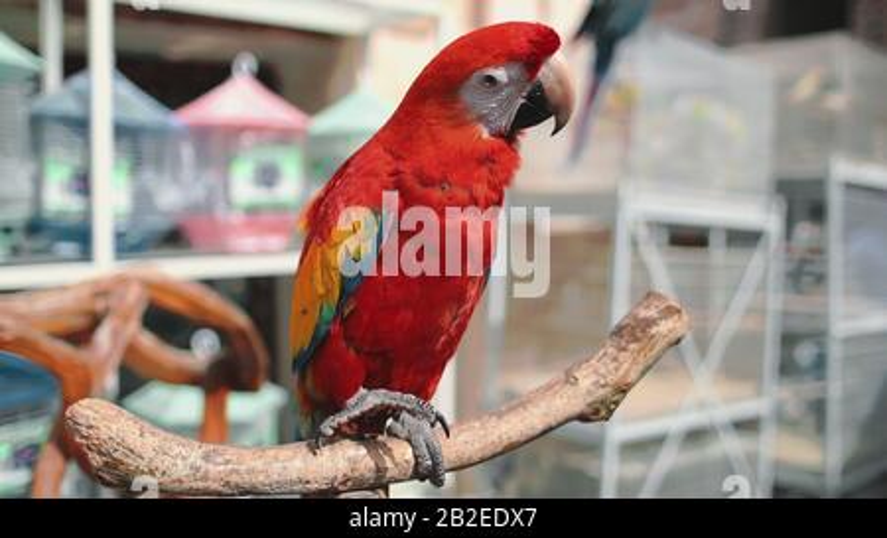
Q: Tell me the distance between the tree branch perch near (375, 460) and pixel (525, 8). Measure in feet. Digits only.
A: 2.0
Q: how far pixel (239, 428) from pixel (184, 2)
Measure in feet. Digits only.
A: 1.8
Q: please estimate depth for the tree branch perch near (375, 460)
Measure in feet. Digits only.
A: 3.2
